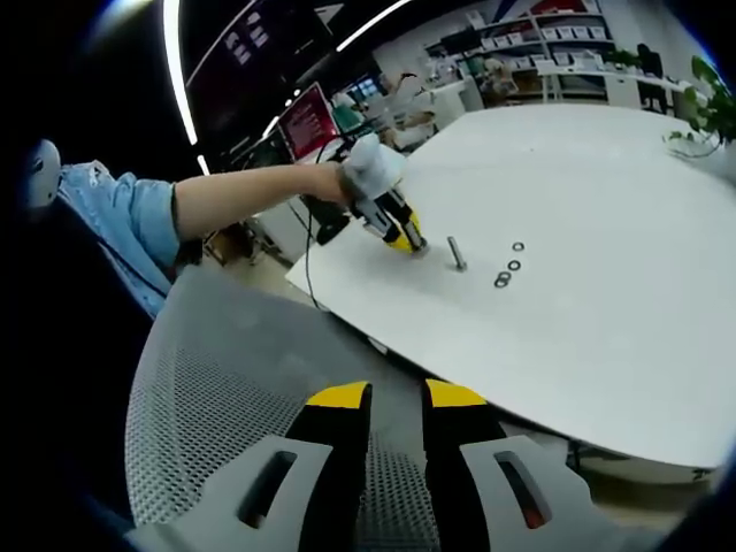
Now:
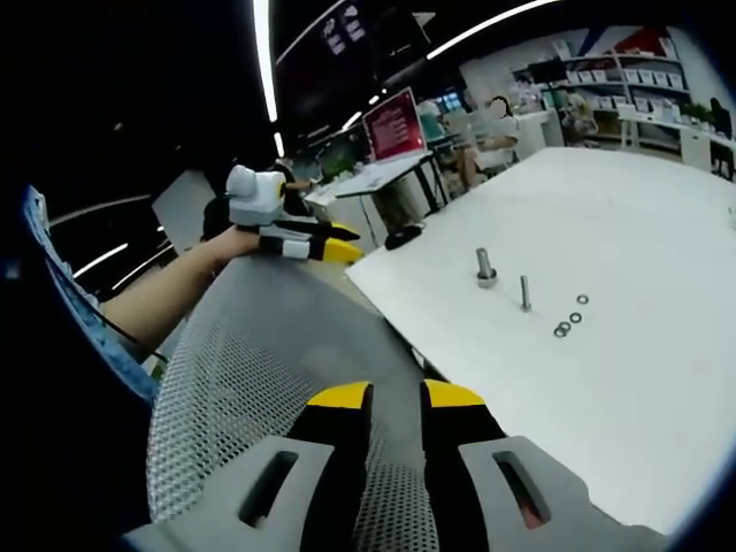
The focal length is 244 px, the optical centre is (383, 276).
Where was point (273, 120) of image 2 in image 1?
[193, 142]
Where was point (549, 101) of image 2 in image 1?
[465, 70]
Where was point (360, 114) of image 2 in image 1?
[277, 119]
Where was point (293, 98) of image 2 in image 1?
[209, 116]
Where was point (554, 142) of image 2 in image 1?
[474, 107]
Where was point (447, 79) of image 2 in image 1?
[360, 67]
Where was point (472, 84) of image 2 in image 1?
[386, 67]
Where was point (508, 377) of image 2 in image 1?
[459, 337]
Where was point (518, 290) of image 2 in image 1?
[448, 252]
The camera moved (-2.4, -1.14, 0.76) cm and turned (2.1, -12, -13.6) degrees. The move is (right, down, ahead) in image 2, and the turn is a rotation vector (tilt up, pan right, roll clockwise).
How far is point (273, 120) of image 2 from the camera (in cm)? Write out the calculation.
In image 1: (193, 142)
Lens distortion: too large to triangulate
Depth ≈ 379.6 cm
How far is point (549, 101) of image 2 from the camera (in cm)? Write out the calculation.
In image 1: (465, 70)
Lens distortion: too large to triangulate
Depth ≈ 254.8 cm
